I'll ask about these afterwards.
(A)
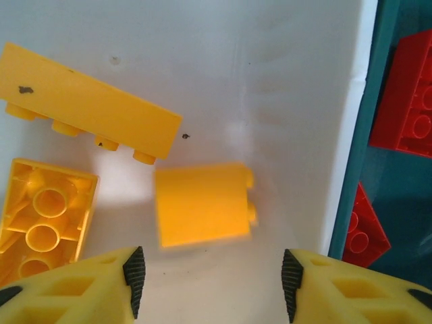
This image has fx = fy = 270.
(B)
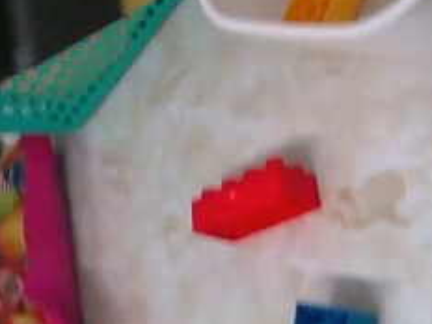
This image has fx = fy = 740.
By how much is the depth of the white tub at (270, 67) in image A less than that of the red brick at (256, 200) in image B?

24.0 centimeters

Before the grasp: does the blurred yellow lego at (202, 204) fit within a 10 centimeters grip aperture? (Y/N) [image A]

Y

